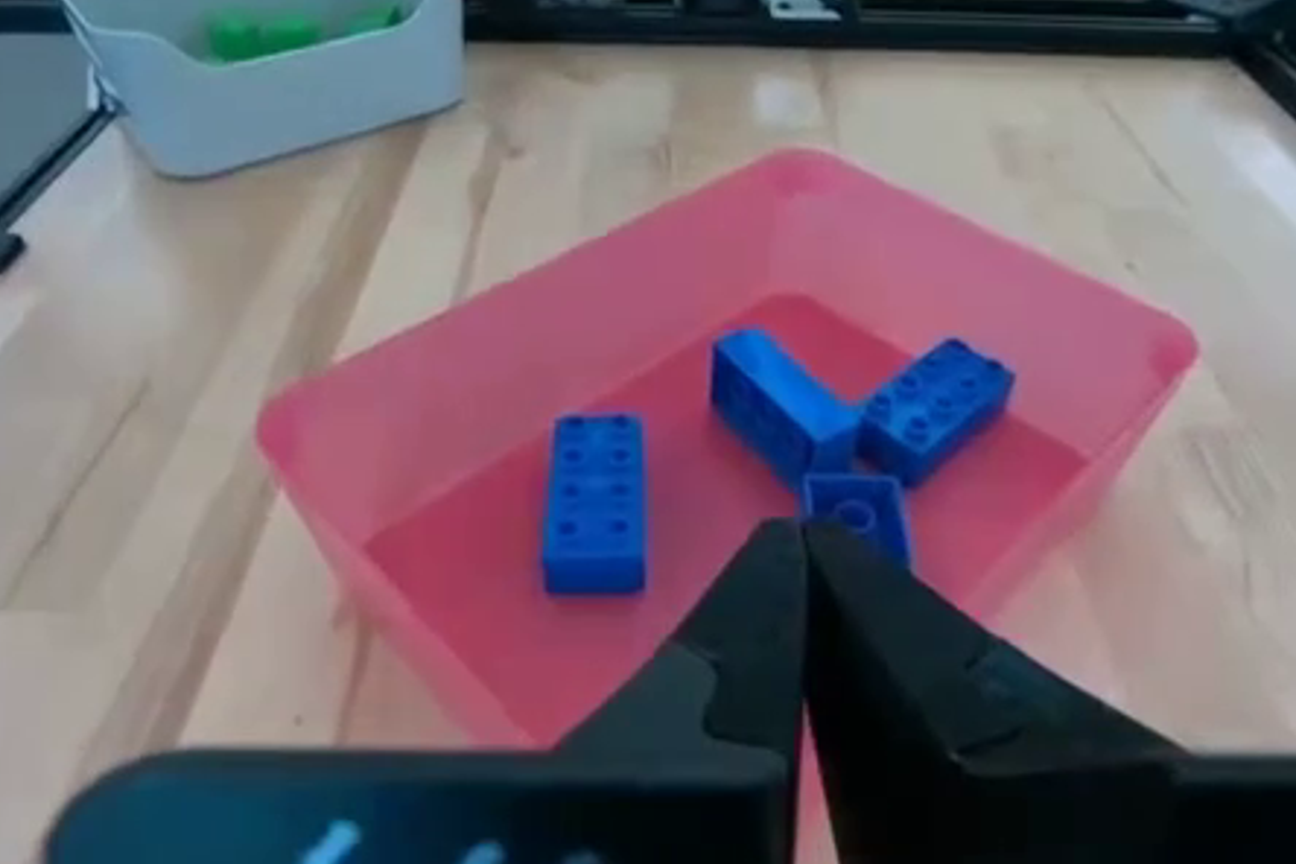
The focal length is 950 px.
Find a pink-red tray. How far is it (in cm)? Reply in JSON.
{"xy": [801, 252], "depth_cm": 41.8}
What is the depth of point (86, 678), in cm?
27.9
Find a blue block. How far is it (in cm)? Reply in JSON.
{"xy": [594, 506], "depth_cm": 30.3}
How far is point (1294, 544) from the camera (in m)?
0.333
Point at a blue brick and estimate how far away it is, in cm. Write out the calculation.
Pixel: (795, 421)
Edges: (713, 355), (847, 468)
Size in the image = √((847 - 713)² + (468 - 355)²) = 175 px
True size ≈ 6.5 cm
Depth = focal length × true size / size in the image = 950 × 6.5 / 175 = 35.3 cm
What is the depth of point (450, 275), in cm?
43.6
